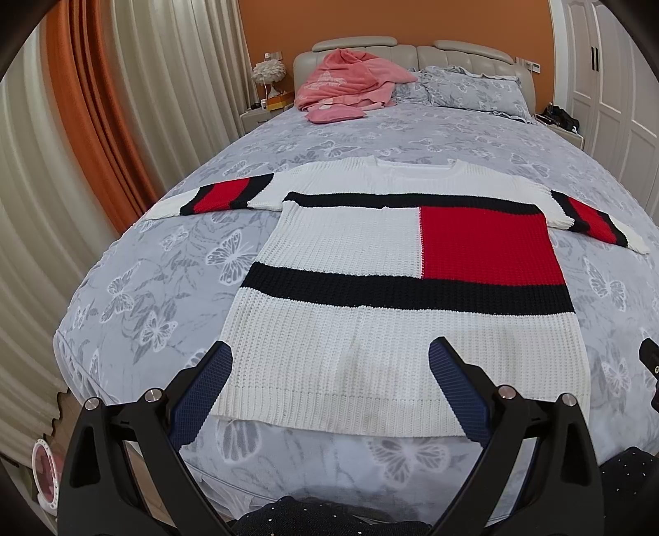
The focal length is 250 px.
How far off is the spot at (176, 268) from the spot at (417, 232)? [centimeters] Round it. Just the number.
39
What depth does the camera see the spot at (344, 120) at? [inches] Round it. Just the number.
37
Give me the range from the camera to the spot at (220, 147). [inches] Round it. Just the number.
63
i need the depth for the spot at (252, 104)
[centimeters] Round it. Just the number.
190
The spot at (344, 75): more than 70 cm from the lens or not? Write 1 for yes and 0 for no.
1
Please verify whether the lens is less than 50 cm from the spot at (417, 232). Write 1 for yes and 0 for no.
1
